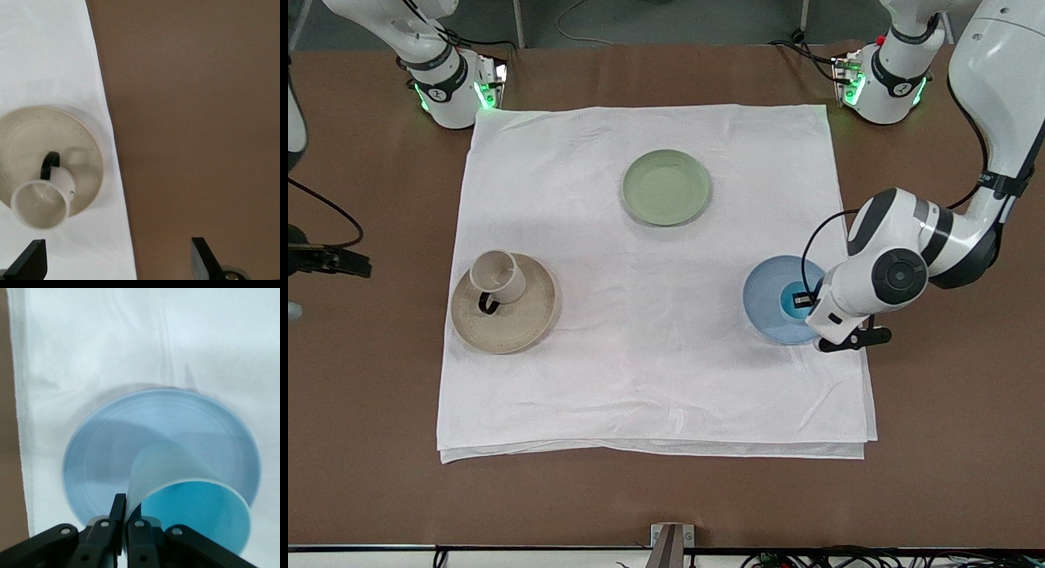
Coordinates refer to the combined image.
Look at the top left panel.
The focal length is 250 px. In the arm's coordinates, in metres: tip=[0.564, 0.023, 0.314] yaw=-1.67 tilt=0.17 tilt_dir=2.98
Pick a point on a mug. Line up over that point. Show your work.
Mug: at (41, 202)
Spot straight below the gripper: (129, 137)
Gap right in the image ≈ -0.174 m
Gap up in the image ≈ -0.122 m
Image right, in the arm's axes = (cos(yaw), sin(yaw)) = (cos(-1.67), sin(-1.67)) = (-0.099, -0.995)
Image up, in the arm's axes = (-sin(yaw), cos(yaw)) = (0.995, -0.099)
Move = gap right * image right + gap up * image up = -0.174 * (-0.099, -0.995) + (-0.122) * (0.995, -0.099) = (-0.104, 0.185) m
New position = tip + move = (0.564, 0.023) + (-0.104, 0.185) = (0.460, 0.208) m
Length of the move = sqrt((-0.104)^2 + 0.185^2) = 0.212 m
Lined up to begin with (within 0.02 m)? 0.212 >= 0.02, so no
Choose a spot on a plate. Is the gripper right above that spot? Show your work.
Plate: at (26, 137)
Spot straight below the gripper: (129, 137)
Gap right in the image ≈ -0.194 m
Gap up in the image ≈ 0.004 m
Image right, in the arm's axes = (cos(yaw), sin(yaw)) = (cos(-1.67), sin(-1.67)) = (-0.099, -0.995)
Image up, in the arm's axes = (-sin(yaw), cos(yaw)) = (0.995, -0.099)
Move = gap right * image right + gap up * image up = -0.194 * (-0.099, -0.995) + 0.004 * (0.995, -0.099) = (0.023, 0.193) m
New position = tip + move = (0.564, 0.023) + (0.023, 0.193) = (0.587, 0.216) m
Length of the move = sqrt(0.023^2 + 0.193^2) = 0.194 m
Lined up (within 0.02 m)? 0.194 >= 0.02, so no
